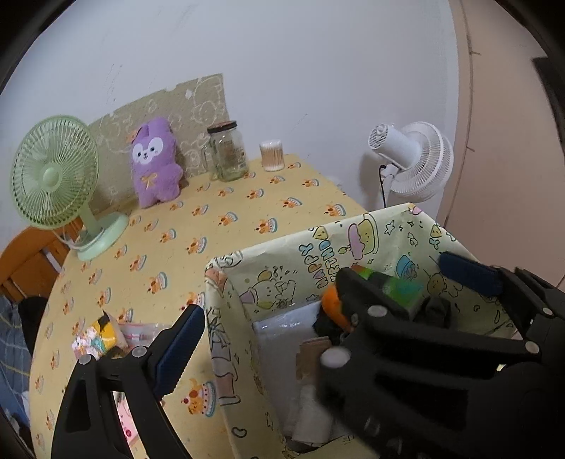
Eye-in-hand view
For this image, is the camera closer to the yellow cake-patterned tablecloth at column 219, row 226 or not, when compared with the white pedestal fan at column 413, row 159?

Yes.

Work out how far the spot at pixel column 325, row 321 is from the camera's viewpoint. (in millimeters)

179 mm.

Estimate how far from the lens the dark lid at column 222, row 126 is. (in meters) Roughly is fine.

0.42 m.

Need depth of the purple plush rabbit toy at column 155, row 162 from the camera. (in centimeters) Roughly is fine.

42 cm.

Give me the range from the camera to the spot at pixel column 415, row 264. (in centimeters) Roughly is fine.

19 cm.

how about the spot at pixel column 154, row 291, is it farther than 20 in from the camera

No.

